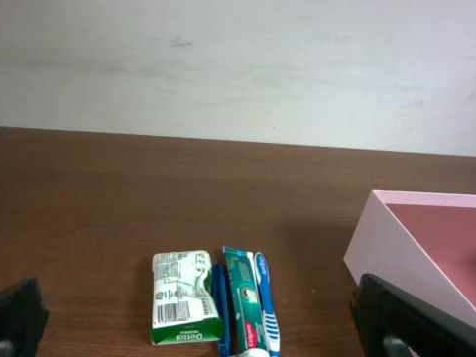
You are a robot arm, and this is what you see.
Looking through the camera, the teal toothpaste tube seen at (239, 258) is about 34 cm away.
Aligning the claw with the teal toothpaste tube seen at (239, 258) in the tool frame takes 4 cm to the right and 15 cm down.
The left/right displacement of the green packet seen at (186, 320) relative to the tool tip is 1 cm to the left.
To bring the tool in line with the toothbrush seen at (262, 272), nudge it right.
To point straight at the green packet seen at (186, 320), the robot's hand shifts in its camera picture down.
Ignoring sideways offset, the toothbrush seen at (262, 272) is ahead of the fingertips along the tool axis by 18 cm.
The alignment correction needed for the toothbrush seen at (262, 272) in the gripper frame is 6 cm to the right and 15 cm down.
